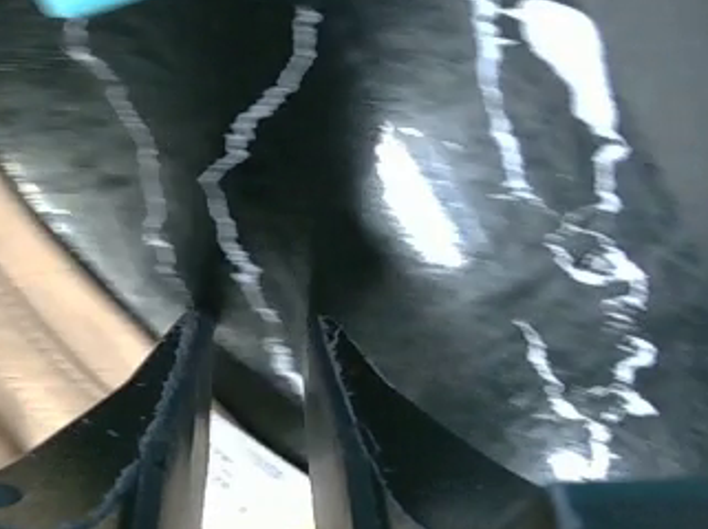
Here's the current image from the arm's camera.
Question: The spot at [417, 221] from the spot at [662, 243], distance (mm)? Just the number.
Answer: 44

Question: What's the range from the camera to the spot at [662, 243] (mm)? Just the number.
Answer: 157

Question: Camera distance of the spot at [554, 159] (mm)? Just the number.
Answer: 147

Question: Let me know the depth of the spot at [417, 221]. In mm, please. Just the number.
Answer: 149

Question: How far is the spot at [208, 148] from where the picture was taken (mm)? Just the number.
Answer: 139

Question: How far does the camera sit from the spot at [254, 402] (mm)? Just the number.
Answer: 163

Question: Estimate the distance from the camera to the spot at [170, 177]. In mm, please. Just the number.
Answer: 140

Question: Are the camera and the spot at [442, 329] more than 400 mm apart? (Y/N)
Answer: N

